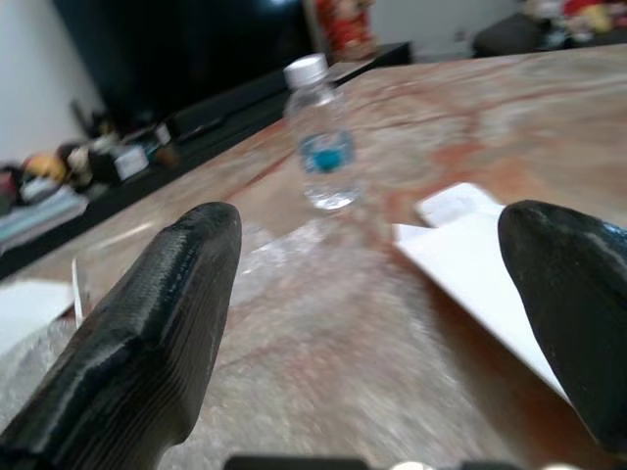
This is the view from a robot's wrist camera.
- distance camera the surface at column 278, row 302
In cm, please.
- 28 centimeters
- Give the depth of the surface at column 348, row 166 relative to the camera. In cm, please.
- 36 centimeters
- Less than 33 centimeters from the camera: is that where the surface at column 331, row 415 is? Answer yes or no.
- yes
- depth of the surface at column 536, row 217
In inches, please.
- 3 inches
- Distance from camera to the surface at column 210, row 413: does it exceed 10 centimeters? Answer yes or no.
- yes
